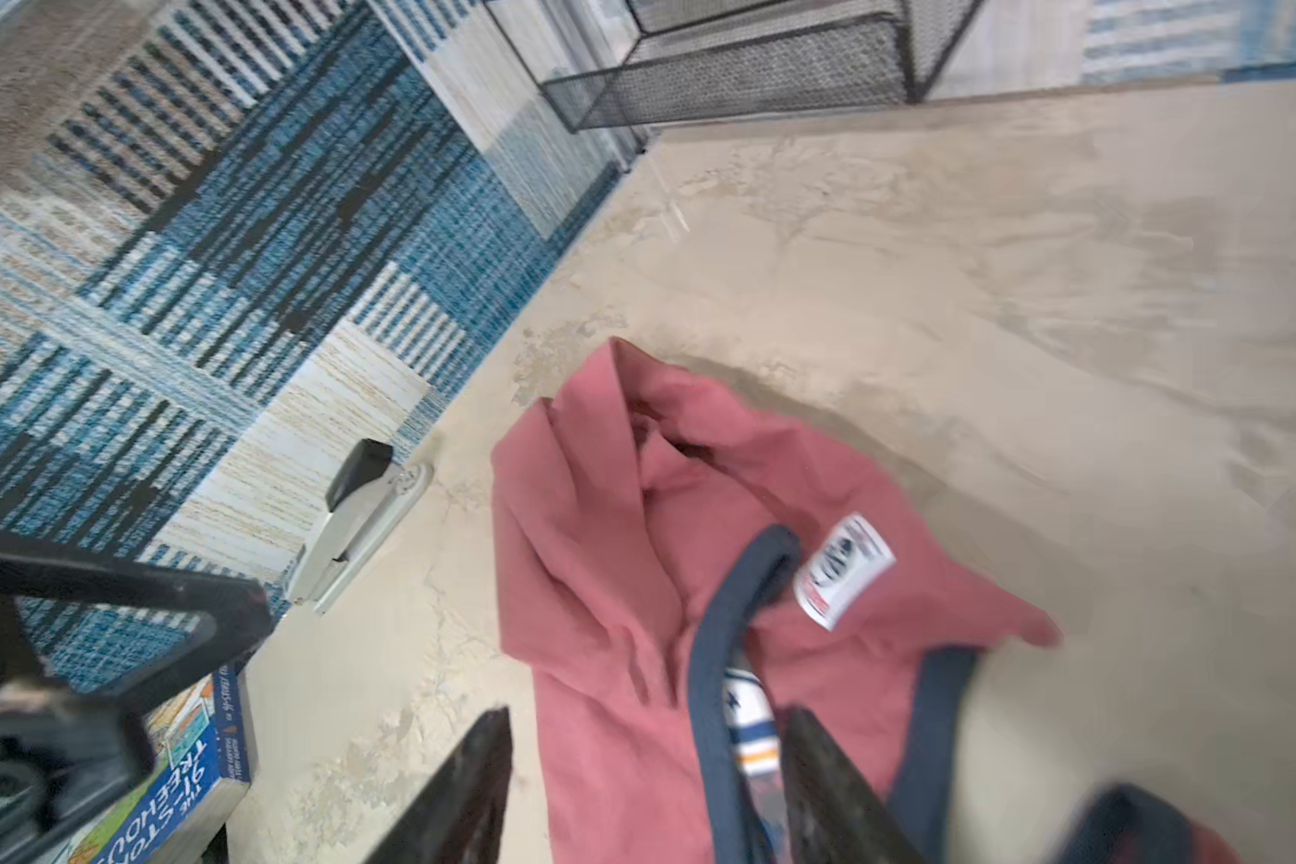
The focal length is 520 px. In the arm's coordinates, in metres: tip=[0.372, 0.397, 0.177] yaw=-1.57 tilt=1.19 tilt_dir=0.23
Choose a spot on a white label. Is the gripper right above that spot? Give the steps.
White label: at (855, 555)
Spot straight below the gripper: (838, 815)
Error right in the picture ≈ 0.035 m
Error up in the picture ≈ 0.080 m
Picture right, in the arm's axes = (cos(yaw), sin(yaw)) = (cos(-1.57), sin(-1.57)) = (0.001, -1.000)
Picture up, in the arm's axes = (-sin(yaw), cos(yaw)) = (1.000, 0.001)
Move = error right · picture right + error up · picture up = 0.035 · (0.001, -1.000) + 0.080 · (1.000, 0.001) = (0.080, -0.035) m
Target = tip + move = (0.372, 0.397) + (0.080, -0.035) = (0.452, 0.362) m
Distance to move = √(0.080² + (-0.035)²) = 0.087 m
Lined up (within 0.02 m)? 0.087 ≥ 0.02, so no
